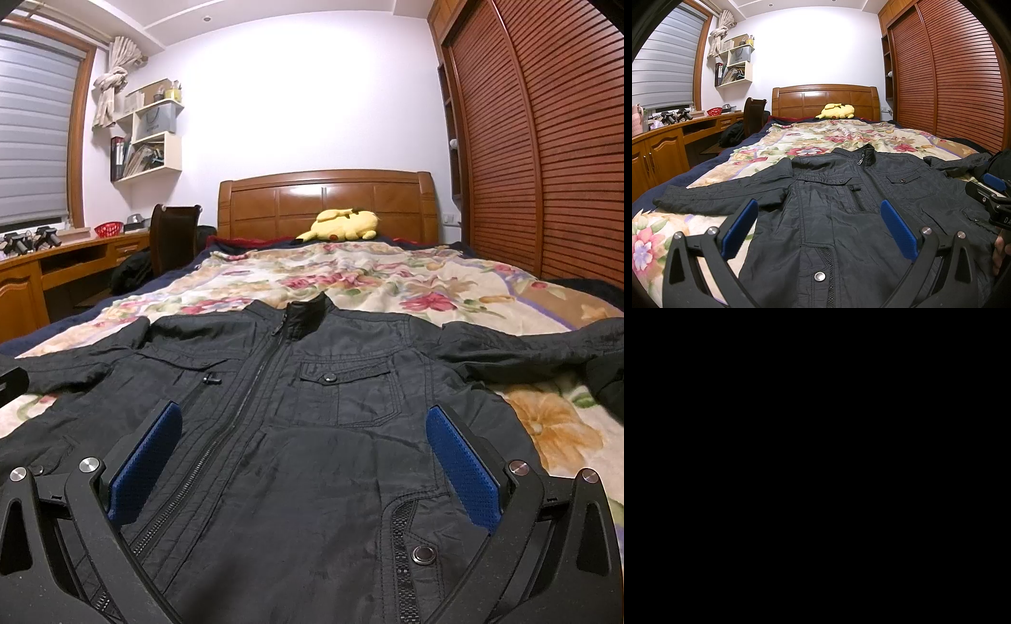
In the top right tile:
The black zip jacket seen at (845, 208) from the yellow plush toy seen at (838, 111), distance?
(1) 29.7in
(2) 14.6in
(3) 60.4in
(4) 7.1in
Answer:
(3)
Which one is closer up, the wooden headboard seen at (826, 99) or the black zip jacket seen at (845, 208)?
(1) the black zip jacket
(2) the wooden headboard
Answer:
(1)
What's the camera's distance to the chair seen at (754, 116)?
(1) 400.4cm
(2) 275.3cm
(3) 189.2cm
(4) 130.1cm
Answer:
(4)
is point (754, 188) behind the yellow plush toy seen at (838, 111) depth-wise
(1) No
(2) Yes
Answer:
(1)
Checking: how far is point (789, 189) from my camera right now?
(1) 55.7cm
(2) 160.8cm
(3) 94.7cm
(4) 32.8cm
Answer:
(4)
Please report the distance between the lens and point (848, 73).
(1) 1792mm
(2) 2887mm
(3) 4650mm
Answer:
(1)
